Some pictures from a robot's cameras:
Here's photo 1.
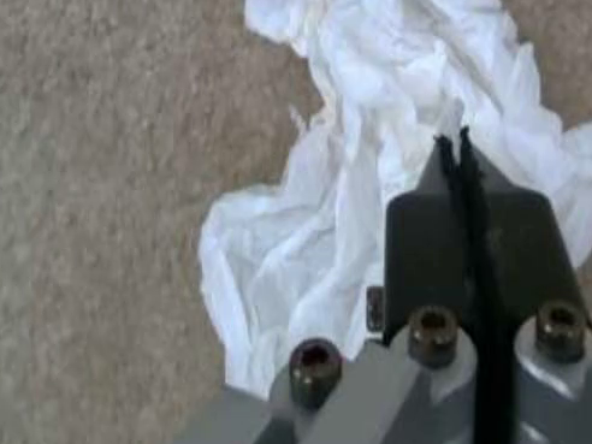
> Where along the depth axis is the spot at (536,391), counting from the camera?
It's 0.083 metres away.
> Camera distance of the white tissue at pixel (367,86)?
It's 0.145 metres away.
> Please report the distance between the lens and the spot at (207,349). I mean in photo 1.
0.169 metres from the camera.
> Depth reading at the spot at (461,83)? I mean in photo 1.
It's roughly 0.132 metres from the lens.
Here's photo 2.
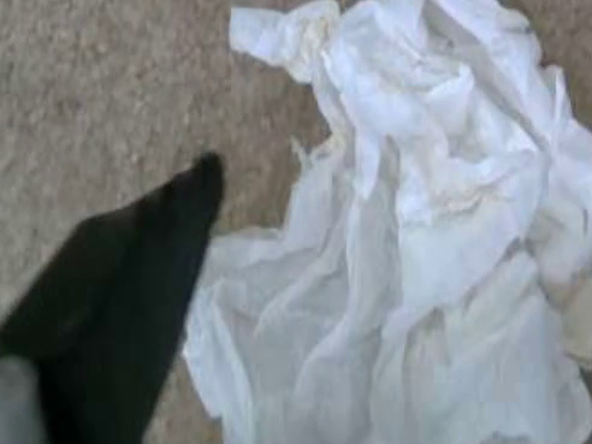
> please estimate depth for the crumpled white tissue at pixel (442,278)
Its depth is about 0.117 metres.
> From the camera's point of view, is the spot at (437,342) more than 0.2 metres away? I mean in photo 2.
No.
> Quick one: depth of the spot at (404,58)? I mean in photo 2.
Its depth is about 0.132 metres.
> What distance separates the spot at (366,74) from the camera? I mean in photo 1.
About 0.146 metres from the camera.
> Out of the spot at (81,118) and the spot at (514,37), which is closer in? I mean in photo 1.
The spot at (514,37) is in front.
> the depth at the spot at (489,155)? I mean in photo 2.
The depth is 0.119 metres.
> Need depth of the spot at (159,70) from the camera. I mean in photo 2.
0.174 metres or so.
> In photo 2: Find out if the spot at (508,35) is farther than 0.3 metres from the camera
No.
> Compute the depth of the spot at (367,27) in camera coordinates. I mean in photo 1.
It's about 0.147 metres away.
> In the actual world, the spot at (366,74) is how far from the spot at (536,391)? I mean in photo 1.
About 0.080 metres, straight-line.
